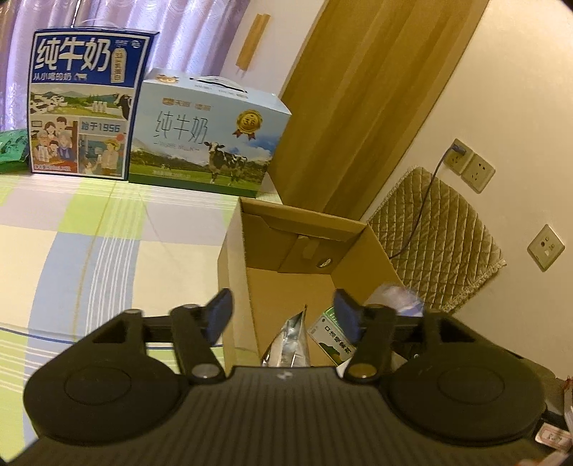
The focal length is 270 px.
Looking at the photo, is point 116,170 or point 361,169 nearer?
point 116,170

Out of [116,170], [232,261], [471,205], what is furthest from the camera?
[471,205]

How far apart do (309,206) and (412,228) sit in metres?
0.337

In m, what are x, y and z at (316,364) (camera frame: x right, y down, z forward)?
(0.043, 0.188, 0.337)

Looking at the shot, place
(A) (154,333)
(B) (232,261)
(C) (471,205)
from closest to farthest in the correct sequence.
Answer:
(A) (154,333) → (B) (232,261) → (C) (471,205)

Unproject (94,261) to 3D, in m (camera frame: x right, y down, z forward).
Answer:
(-0.270, 0.046, 0.307)

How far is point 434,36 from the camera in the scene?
1.734 ft

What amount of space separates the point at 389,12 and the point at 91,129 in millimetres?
704

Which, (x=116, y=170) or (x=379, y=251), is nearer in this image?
(x=379, y=251)

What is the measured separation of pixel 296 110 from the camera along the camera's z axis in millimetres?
606

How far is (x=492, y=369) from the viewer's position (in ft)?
0.156

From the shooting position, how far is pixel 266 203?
13.52 inches

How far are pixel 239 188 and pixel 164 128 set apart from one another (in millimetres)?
199

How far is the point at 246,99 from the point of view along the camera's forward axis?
425 mm

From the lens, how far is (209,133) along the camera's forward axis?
17.21 inches

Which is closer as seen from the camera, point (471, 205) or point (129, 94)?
point (129, 94)

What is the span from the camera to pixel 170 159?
44.7 centimetres

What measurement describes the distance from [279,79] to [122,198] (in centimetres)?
44.8

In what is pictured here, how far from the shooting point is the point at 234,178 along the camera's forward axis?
52.0 cm

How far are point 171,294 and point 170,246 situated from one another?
0.291 ft

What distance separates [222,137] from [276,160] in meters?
0.258

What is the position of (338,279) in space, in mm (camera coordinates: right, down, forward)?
(94, 88, 460)

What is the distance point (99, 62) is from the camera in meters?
0.276
